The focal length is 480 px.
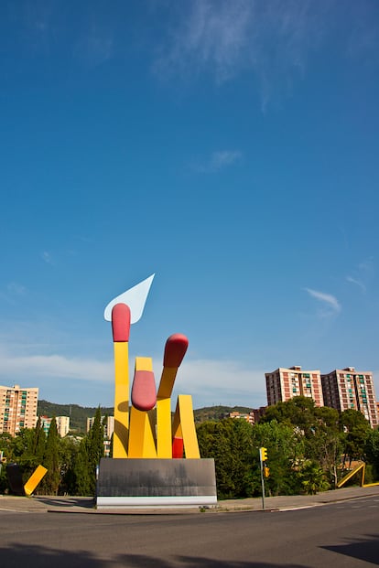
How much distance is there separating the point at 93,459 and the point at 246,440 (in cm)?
1476

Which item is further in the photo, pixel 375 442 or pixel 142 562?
pixel 375 442

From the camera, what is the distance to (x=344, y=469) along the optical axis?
182ft

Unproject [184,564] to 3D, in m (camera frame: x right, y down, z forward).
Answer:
(-0.08, 4.70, 7.99)

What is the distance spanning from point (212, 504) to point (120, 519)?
22.4 ft

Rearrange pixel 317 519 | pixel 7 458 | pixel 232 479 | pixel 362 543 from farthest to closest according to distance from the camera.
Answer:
1. pixel 7 458
2. pixel 232 479
3. pixel 317 519
4. pixel 362 543

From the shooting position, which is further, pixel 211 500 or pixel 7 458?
pixel 7 458

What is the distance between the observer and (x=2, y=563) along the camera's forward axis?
810cm

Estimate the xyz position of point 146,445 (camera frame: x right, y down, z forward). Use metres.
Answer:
(-2.13, 8.12, 23.97)

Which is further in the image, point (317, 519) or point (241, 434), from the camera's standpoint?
point (241, 434)

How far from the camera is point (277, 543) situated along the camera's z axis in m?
10.5

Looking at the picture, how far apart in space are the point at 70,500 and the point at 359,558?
26.9 meters

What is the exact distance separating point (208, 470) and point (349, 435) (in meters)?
46.9

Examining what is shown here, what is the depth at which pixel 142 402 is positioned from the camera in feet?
66.0

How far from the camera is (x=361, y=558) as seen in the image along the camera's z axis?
8.78m

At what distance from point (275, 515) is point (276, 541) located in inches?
354

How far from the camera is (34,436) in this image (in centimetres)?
4597

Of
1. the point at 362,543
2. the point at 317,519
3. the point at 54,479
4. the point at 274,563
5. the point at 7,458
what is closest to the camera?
the point at 274,563

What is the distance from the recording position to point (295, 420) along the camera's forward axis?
68625mm

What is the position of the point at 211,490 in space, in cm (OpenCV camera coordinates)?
(109, 1004, 2320)

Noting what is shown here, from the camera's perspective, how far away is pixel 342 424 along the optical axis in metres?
70.8

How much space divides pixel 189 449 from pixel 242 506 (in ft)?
14.1

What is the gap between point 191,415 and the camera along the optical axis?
84.5 ft
